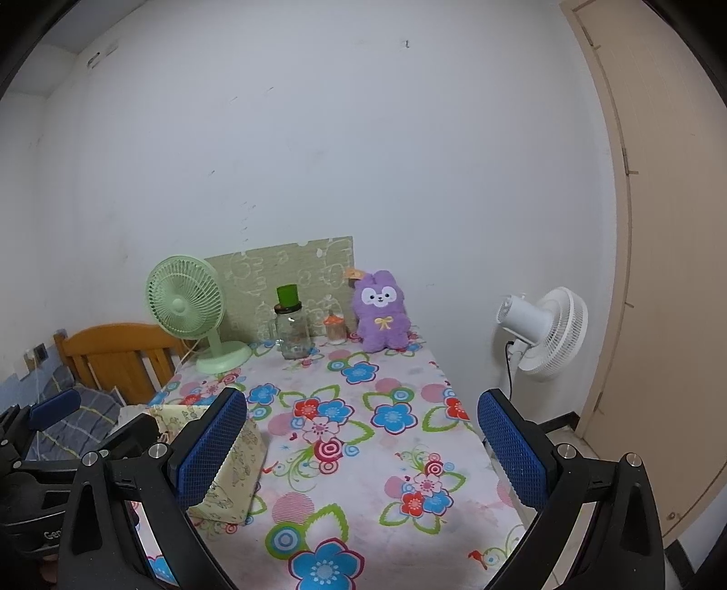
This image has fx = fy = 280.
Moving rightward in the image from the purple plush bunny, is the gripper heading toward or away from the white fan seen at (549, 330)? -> toward
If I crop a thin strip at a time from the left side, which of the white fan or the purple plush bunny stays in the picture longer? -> the white fan
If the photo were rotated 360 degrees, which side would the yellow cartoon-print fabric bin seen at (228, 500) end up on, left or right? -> left
